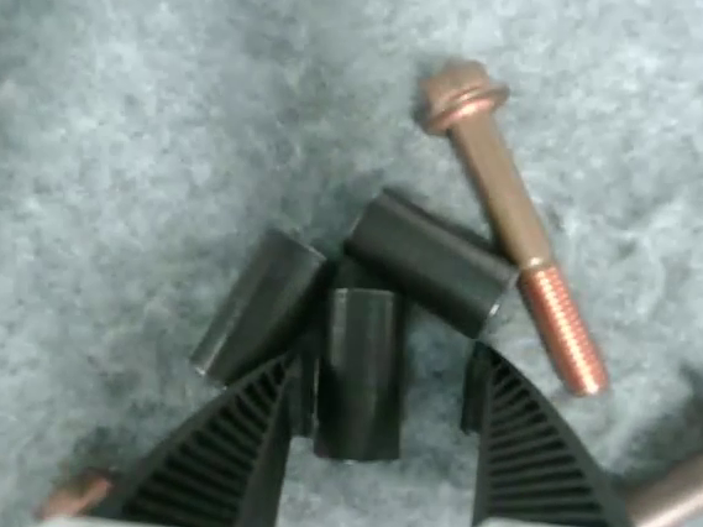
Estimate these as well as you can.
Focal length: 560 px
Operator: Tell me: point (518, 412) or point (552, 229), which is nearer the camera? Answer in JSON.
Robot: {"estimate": "point (518, 412)"}
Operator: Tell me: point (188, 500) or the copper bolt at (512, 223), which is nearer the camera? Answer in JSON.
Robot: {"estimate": "point (188, 500)"}
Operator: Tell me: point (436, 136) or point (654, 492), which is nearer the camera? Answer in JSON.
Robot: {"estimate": "point (654, 492)"}
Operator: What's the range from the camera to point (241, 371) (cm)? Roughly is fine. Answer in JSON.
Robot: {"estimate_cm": 12}
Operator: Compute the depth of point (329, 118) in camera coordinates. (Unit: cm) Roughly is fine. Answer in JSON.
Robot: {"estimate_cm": 13}
